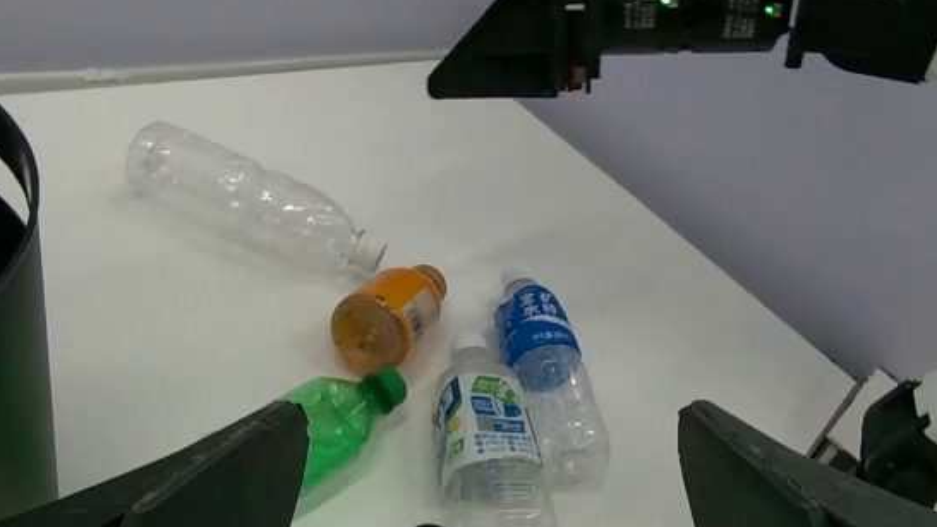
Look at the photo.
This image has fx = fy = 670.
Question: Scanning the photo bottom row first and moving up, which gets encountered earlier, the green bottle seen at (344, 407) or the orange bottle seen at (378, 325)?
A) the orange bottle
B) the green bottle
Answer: B) the green bottle

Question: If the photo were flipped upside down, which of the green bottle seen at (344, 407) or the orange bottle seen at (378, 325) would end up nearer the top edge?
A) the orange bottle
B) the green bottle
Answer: B) the green bottle

